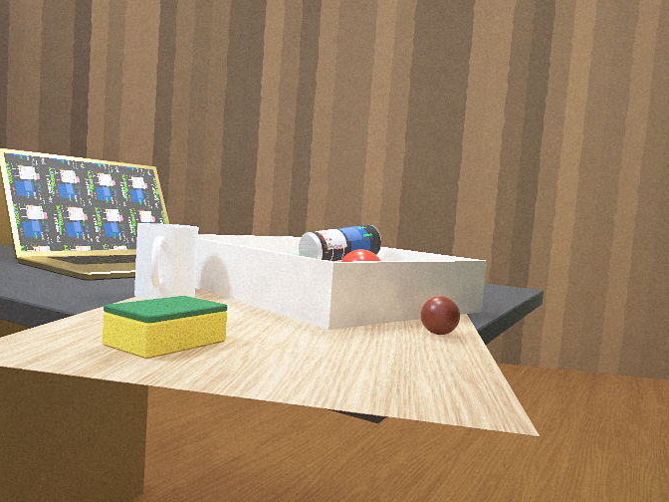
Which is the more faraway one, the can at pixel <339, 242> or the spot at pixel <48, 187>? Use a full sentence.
Checking the can at pixel <339, 242> against the spot at pixel <48, 187>, the farther from the camera turns out to be the spot at pixel <48, 187>.
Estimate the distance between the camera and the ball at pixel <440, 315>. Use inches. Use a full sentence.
The ball at pixel <440, 315> lies at roughly 24.6in from the camera.
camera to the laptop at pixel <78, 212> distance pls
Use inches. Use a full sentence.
By my estimate, the laptop at pixel <78, 212> is 43.0in from the camera.
